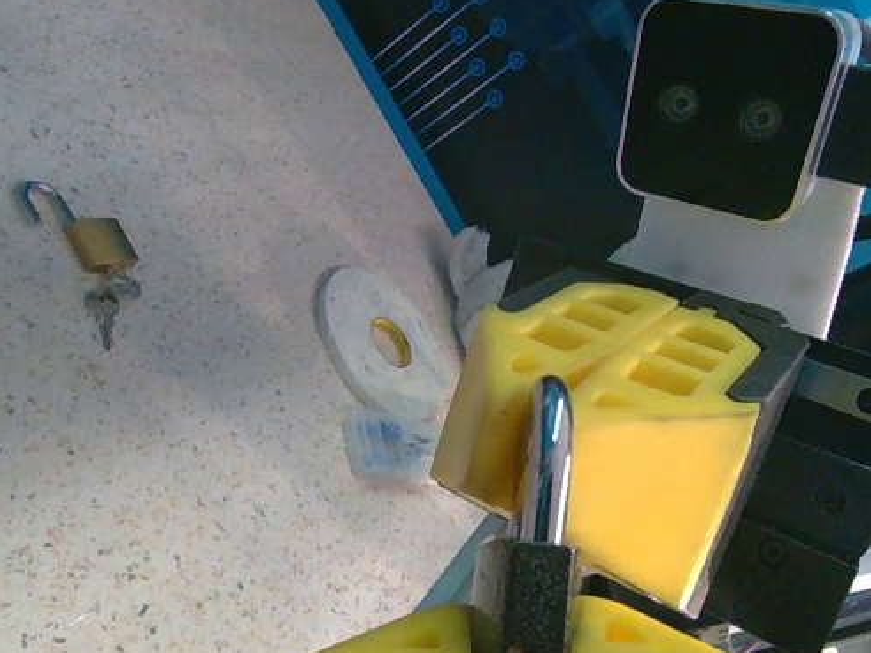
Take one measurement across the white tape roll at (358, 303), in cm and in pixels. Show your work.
Physical span: about 11.9 cm
Edges: (338, 271), (421, 418)
Apparent span = sqrt((421 - 338)^2 + (418 - 271)^2) = 169 px
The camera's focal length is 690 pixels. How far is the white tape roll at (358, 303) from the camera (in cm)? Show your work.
Depth = focal length * physical span / apparent span = 690 * 11.9 / 169 = 48.6 cm
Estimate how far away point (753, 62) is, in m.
0.139
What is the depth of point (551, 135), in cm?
70.5
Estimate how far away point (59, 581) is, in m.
0.259
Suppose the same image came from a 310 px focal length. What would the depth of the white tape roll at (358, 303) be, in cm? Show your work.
Depth = focal length * physical span / apparent span = 310 * 11.9 / 169 = 21.8 cm
